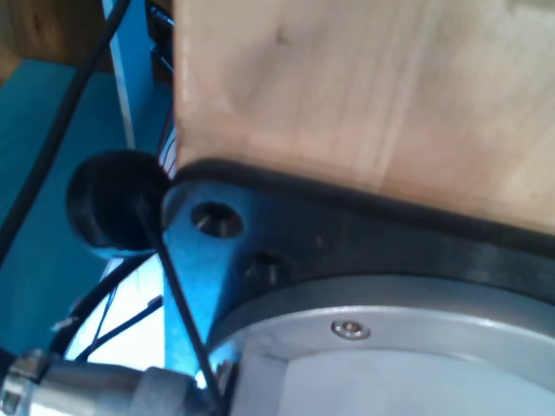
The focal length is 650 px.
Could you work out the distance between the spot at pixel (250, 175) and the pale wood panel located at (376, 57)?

3.6 centimetres

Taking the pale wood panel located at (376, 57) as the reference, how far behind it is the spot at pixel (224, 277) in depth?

4.6 centimetres

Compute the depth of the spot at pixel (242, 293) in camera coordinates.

15.6 centimetres

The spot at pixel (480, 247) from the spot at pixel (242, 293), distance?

5.7 centimetres

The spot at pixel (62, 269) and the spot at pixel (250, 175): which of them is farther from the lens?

The spot at pixel (62, 269)

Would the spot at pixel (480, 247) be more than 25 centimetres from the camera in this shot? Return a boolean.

False

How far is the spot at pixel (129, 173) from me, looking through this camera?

14.4 centimetres

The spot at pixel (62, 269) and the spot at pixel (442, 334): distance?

86.6 centimetres

